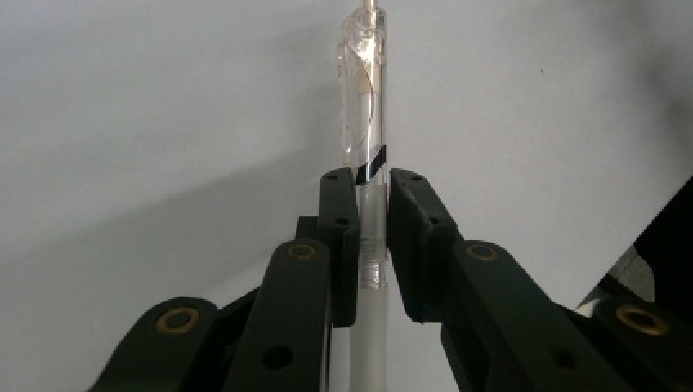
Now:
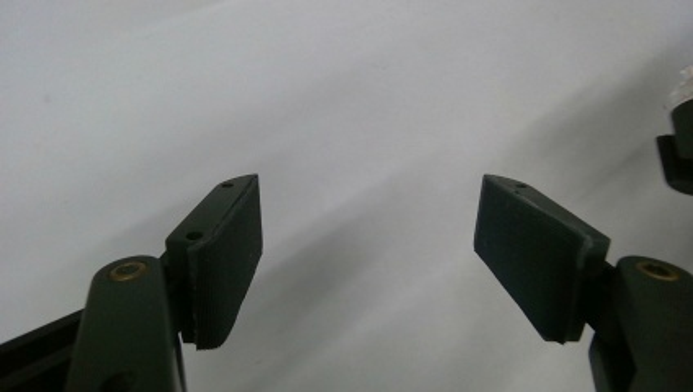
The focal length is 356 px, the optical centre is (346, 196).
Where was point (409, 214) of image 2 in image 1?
[216, 142]
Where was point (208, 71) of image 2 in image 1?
out of view
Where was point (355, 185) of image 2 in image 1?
[141, 90]
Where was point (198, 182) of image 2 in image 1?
out of view
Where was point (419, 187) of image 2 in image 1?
[237, 108]
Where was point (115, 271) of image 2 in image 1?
on the gripper
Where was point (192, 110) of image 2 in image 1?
out of view
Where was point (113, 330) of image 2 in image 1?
on the gripper
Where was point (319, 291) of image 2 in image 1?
[55, 227]
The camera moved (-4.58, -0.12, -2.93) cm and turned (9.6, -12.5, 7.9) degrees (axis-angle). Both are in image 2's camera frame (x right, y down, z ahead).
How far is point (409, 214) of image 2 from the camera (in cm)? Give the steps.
Match in image 1: (216, 142)
Lens distortion: small
With the camera's turn undone = (216, 142) rotated by (-9.6, 12.5, -7.9) degrees = (298, 215)
Disparity in x = 298 - 409 = -111 px
Pixels from centre = 298 - 346 = -48 px
Depth = (focal length × move right - pixels from centre × move ahead) / disparity = (356 × (-4.58) - (-48) × (-2.93)) / (-111) = (-1630.48 - 140.64) / (-111) = -1771.12 / (-111) = 16.0 cm
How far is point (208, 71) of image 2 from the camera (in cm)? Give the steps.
Match in image 1: out of view, so can't triangulate
Depth by eye ≈ 15.8 cm
